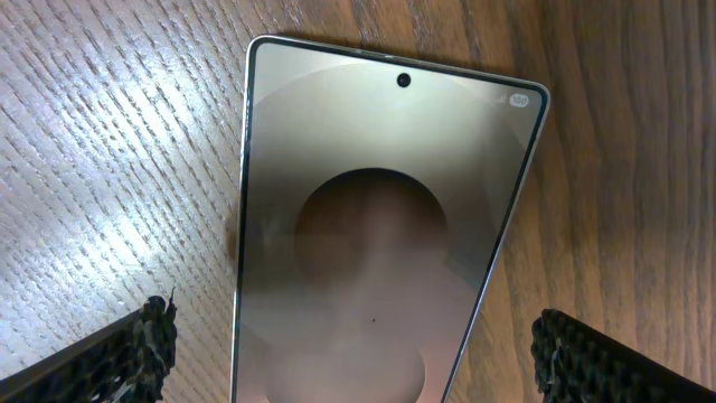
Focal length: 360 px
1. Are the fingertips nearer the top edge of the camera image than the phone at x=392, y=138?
No.
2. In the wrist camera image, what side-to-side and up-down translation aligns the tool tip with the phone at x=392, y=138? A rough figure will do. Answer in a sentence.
Go 1 cm to the right and 4 cm up.
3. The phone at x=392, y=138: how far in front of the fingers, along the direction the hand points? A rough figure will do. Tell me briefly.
About 3 cm.
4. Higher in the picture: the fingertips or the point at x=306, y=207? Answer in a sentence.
In the picture, the point at x=306, y=207 appears higher than the fingertips.
